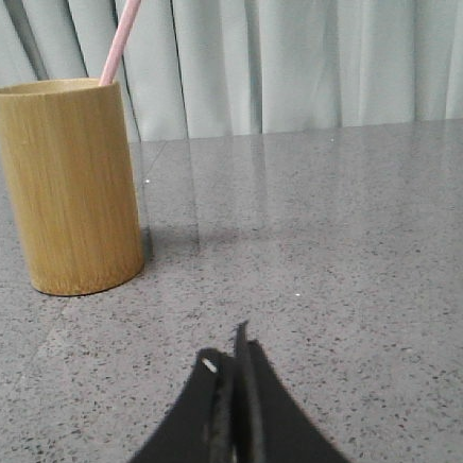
Input: Tell me how wide the tall tan bamboo cylinder holder is. In mm, please.
Output: Around 77 millimetres
Input: wondering how long the tall tan bamboo cylinder holder is
In mm, please.
Output: Around 149 millimetres
Input: Can you measure the tall tan bamboo cylinder holder near (72, 185) to the thin pale pink chopstick near (119, 44)? In mm, please.
Output: Around 90 millimetres
Input: Find the distance between the thin pale pink chopstick and the camera. In mm, please.
Output: Around 319 millimetres
